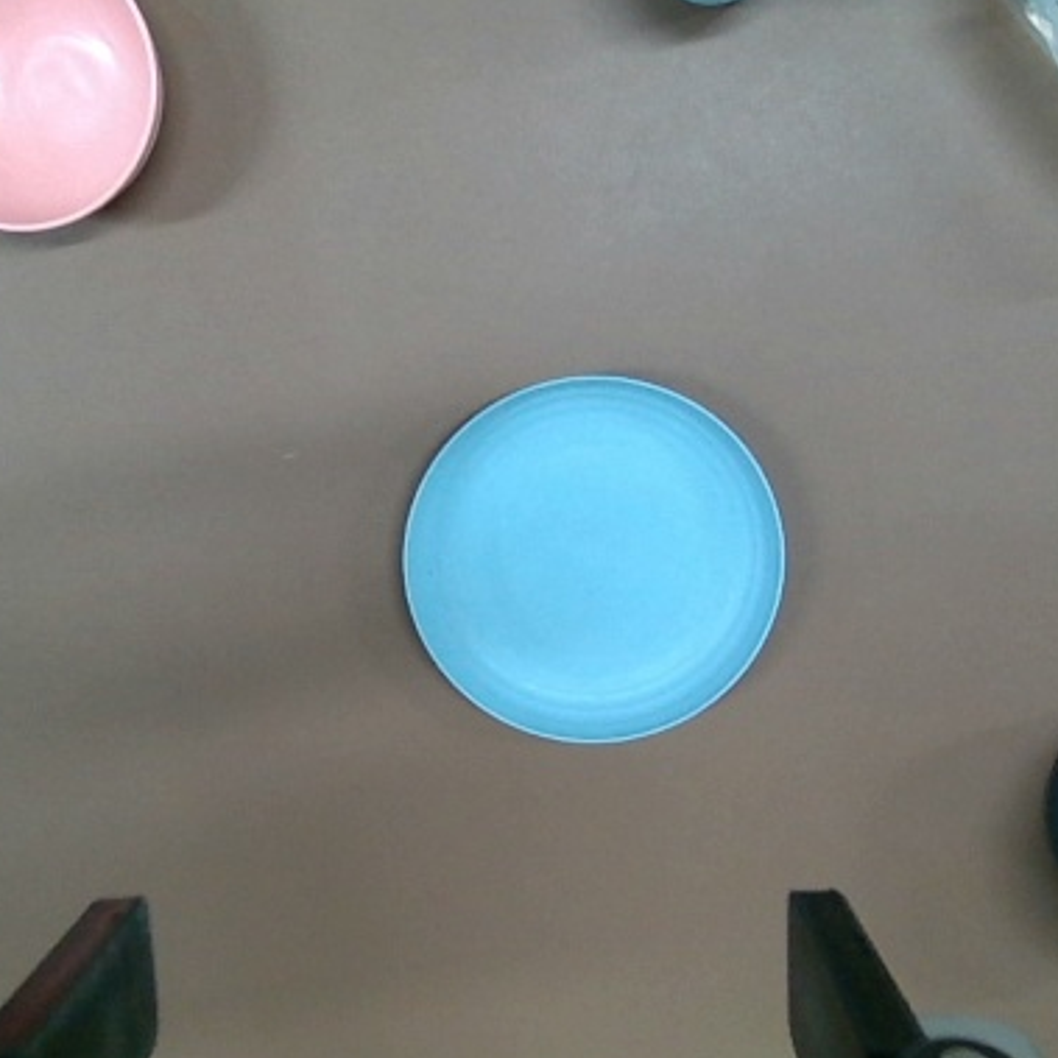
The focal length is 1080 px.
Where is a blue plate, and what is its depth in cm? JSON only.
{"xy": [598, 545], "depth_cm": 58.7}
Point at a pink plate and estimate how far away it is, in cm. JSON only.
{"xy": [9, 71], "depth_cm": 52.7}
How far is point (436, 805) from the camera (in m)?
0.622
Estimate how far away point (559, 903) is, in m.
0.633
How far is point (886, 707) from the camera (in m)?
0.607
